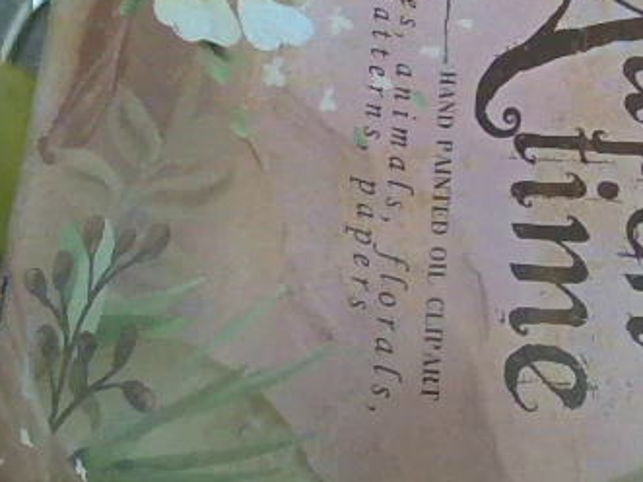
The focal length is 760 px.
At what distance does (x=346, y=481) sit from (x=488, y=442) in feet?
0.063

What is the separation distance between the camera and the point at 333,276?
0.339ft

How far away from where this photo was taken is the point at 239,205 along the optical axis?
0.106 m

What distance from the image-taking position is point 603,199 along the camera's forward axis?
103 mm

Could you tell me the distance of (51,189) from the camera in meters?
0.108

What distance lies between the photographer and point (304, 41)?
0.110 metres

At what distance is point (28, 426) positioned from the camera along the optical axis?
10.2 centimetres

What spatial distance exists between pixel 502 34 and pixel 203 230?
51 millimetres

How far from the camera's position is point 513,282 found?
0.101m

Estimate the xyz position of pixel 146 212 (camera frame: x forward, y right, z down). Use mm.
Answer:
(107, -24, -4)

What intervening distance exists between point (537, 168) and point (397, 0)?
1.24 inches

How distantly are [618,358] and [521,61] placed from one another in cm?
4.4

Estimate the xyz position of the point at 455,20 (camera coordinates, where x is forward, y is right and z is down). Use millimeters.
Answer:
(109, 19, -32)

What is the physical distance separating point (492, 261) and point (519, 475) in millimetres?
28

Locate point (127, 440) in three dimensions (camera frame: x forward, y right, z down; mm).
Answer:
(100, -25, 26)

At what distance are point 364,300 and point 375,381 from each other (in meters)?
0.011

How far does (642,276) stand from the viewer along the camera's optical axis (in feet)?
0.329

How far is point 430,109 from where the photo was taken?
0.350ft
